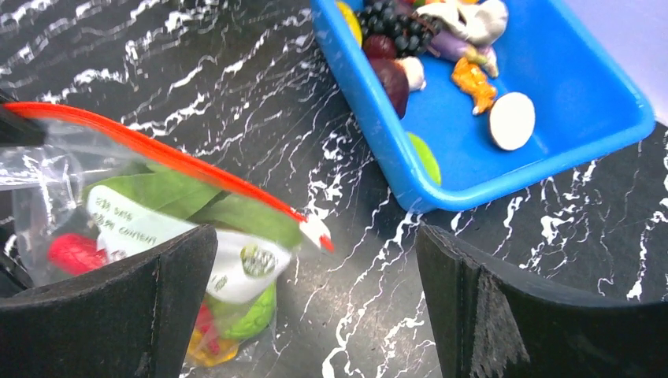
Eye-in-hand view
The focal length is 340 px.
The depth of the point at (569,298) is 0.066m.
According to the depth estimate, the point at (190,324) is 0.121m from the camera.
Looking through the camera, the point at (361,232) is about 0.413m away.
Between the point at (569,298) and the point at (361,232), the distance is 0.348m.
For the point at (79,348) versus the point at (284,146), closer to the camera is the point at (79,348).
